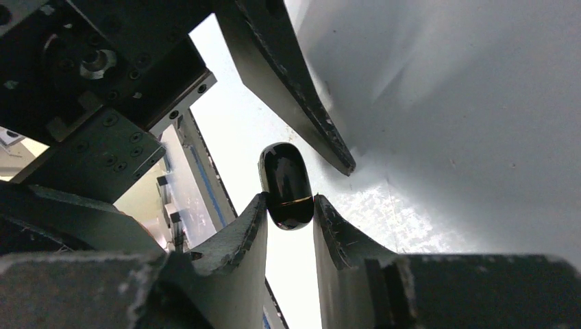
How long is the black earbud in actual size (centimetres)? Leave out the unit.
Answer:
4.2
